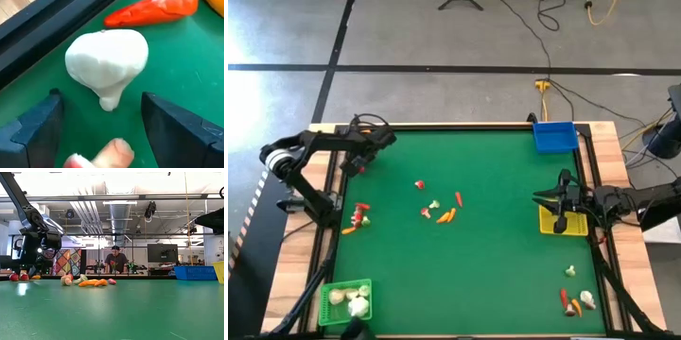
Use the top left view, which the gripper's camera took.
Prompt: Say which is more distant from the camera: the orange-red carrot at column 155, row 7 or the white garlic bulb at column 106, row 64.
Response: The orange-red carrot

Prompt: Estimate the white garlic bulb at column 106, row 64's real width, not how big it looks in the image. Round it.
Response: About 4 cm

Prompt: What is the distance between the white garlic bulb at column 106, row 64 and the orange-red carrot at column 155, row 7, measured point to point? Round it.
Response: About 5 cm

